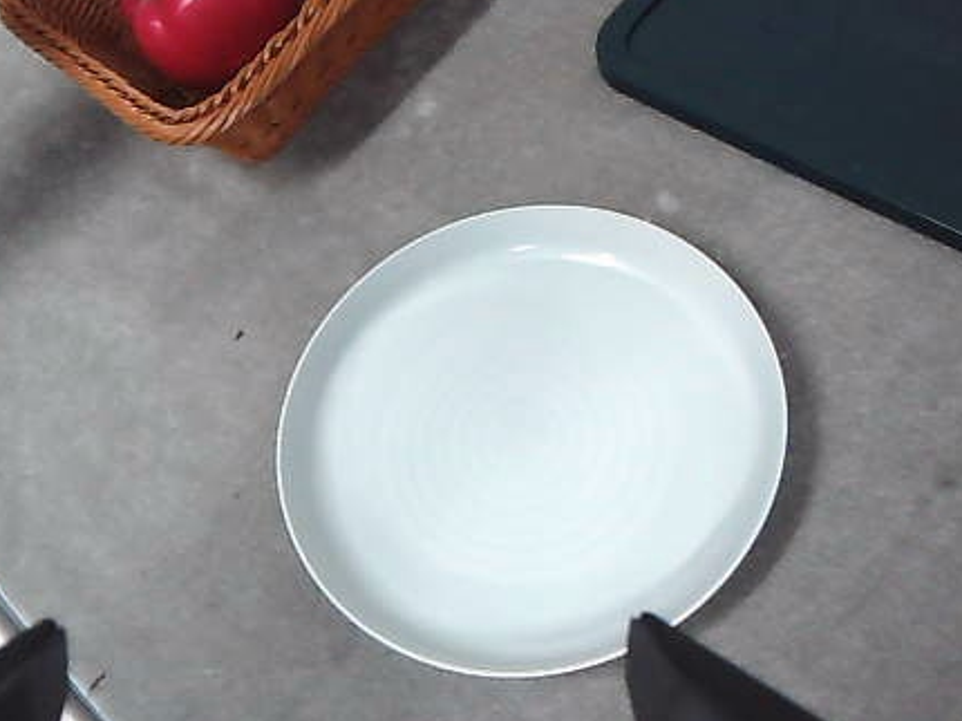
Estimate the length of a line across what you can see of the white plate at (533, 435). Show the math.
Real span ~ 18.5 cm
Edge pixels: (304, 567), (756, 313)
Apparent span = sqrt((756 - 304)**2 + (567 - 313)**2) = 518 px
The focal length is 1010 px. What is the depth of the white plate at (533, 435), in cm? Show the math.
Distance from the camera = focal length * real span / apparent span = 1010 * 18.5 / 518 = 36.1 cm
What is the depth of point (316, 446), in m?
0.403
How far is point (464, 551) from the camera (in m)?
0.370
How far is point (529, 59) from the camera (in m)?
0.458
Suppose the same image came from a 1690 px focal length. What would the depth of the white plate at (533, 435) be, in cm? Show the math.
Distance from the camera = focal length * real span / apparent span = 1690 * 18.5 / 518 = 60.4 cm
